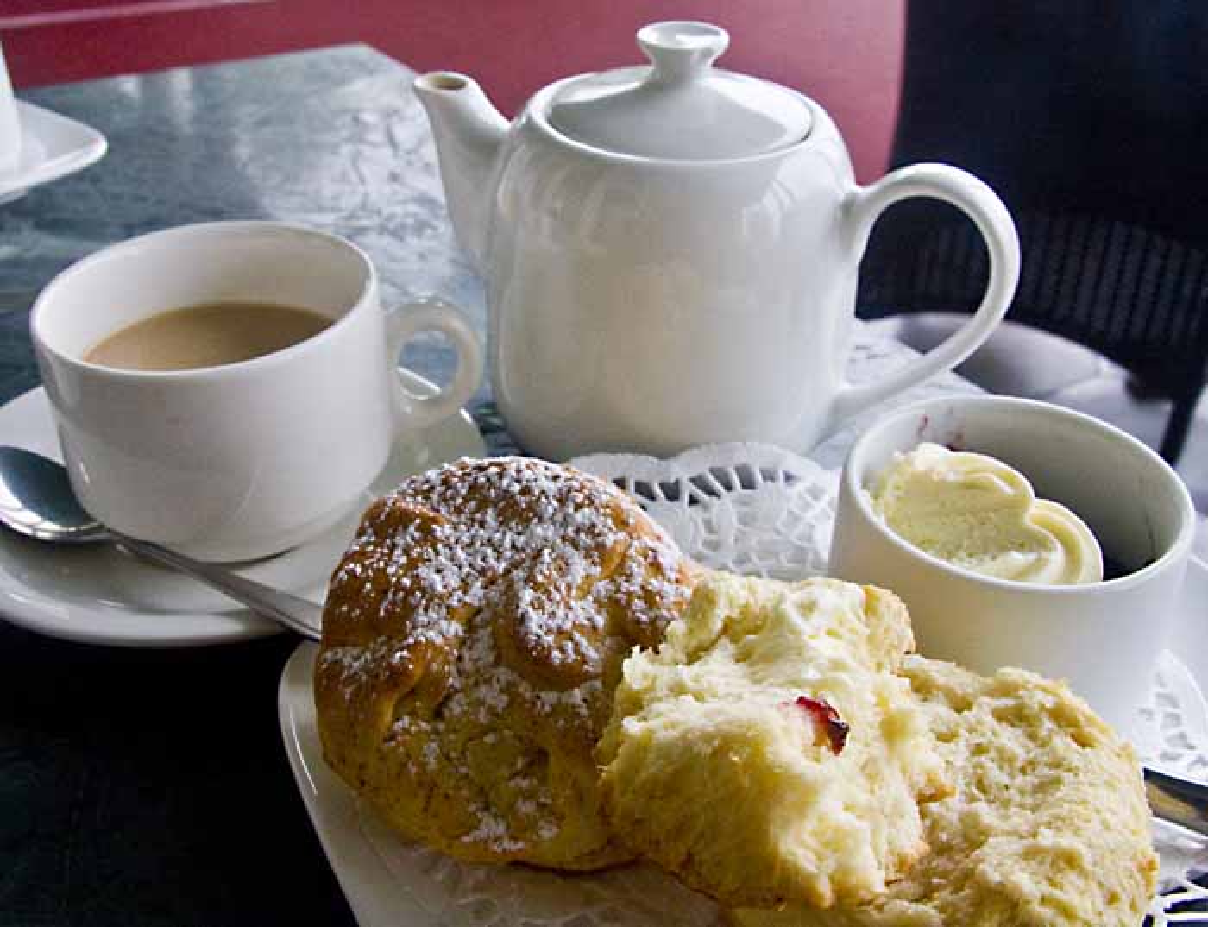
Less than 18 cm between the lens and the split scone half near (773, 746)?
nope
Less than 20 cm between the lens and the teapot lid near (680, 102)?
nope
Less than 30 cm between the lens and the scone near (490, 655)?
nope
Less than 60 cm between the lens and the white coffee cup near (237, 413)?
yep
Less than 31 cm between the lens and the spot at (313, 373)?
nope
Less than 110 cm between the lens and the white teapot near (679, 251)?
yep
